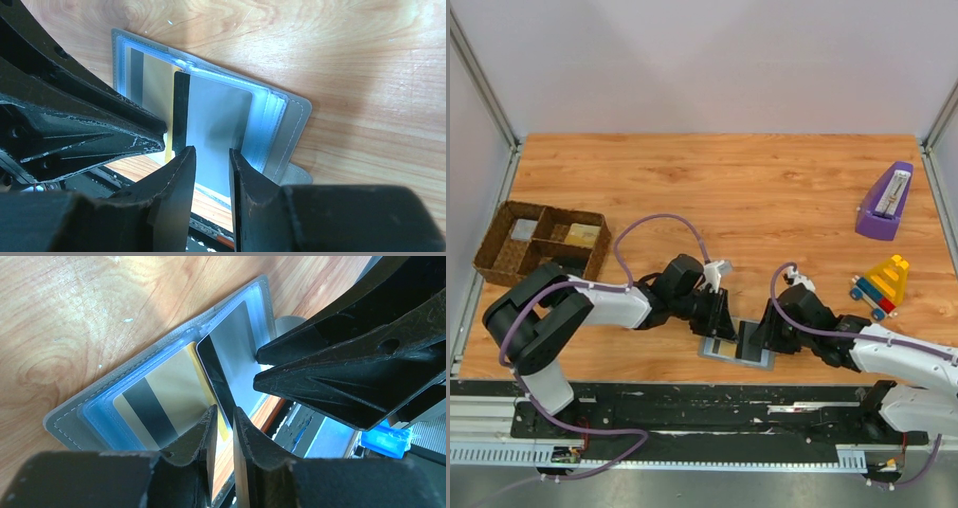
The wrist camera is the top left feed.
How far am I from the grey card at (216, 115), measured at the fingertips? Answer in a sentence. Distance is 1.0 inches.
